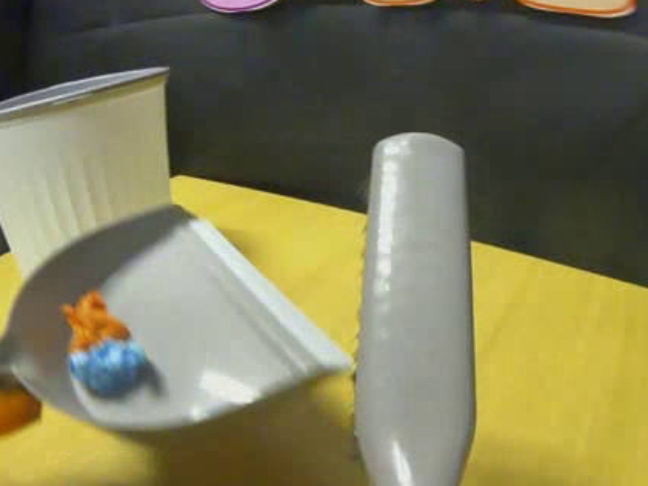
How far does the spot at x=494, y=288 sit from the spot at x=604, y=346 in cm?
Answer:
12.8
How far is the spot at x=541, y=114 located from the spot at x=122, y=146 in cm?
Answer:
45.6
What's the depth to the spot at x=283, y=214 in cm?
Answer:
66.2
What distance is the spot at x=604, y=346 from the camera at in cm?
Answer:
36.6
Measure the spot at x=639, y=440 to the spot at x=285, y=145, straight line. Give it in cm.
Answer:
64.6
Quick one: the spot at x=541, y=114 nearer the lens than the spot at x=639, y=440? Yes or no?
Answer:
no
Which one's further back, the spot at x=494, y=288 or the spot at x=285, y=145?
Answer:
spot at x=285, y=145
